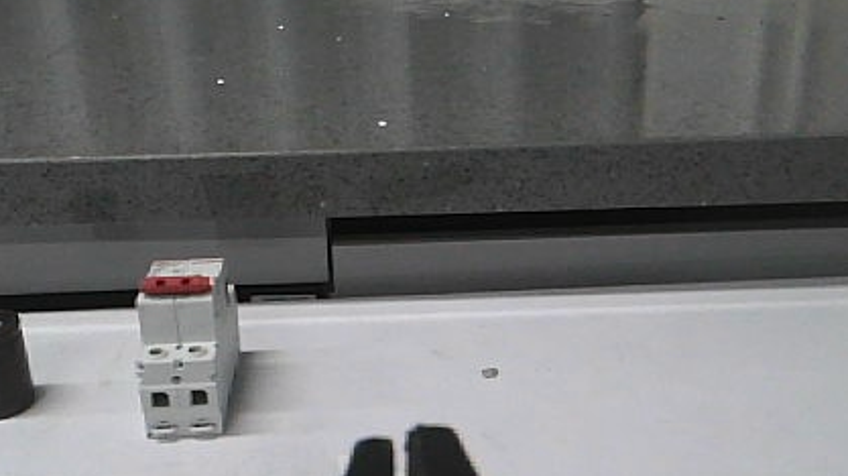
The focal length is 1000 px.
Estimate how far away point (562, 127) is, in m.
0.58
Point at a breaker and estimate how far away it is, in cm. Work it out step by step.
Pixel: (186, 300)
Edge pixels: (188, 261), (188, 436)
Size in pixels = 436 − 261 = 175 px
True size ≈ 8.2 cm
Depth = focal length × true size / size in pixels = 1000 × 8.2 / 175 = 46.9 cm
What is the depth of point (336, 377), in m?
0.52
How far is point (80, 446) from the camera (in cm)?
46.7
